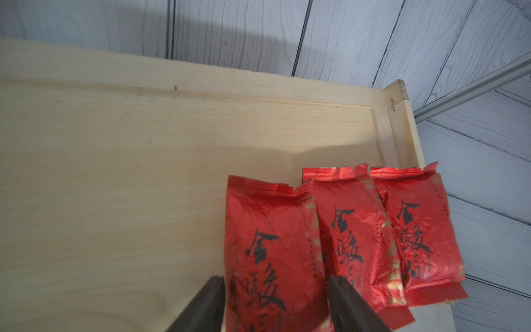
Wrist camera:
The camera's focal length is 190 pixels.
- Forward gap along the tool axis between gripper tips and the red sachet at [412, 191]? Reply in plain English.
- Around 49 millimetres to go.
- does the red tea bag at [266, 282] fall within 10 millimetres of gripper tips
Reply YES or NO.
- NO
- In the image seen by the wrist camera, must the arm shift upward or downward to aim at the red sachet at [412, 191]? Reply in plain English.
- Shift up, then it points at the red sachet at [412, 191].
